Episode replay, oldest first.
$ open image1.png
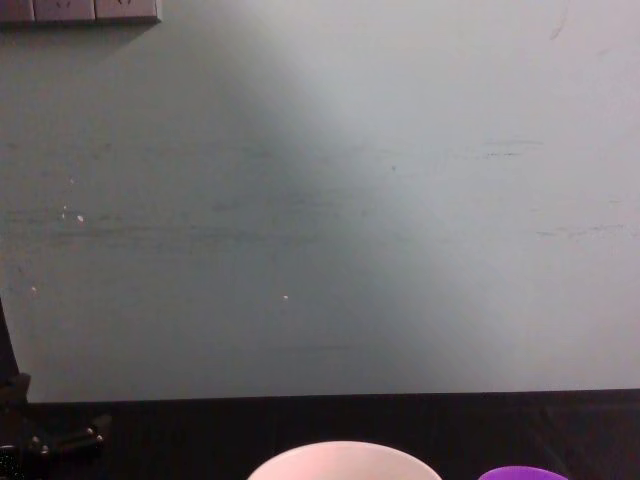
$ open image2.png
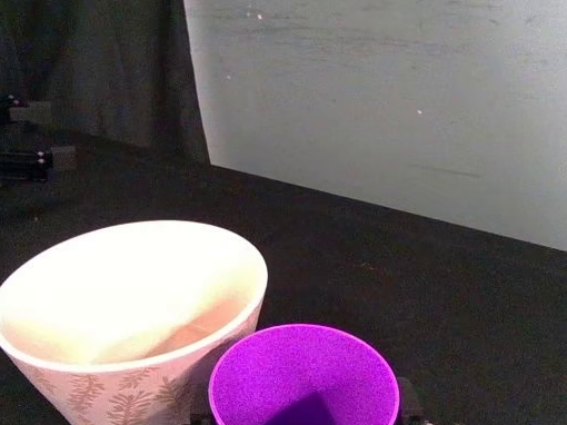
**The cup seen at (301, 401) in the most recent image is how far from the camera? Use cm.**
16.2cm

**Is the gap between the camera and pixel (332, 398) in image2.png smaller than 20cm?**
yes

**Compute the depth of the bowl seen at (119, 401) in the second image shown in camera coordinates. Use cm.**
16.9cm

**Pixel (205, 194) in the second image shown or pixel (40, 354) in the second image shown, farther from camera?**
pixel (205, 194) in the second image shown

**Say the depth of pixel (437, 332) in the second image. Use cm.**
29.8cm

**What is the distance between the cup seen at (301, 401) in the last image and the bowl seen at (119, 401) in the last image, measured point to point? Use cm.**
7.3cm

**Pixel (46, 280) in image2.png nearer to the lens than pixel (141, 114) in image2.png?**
yes

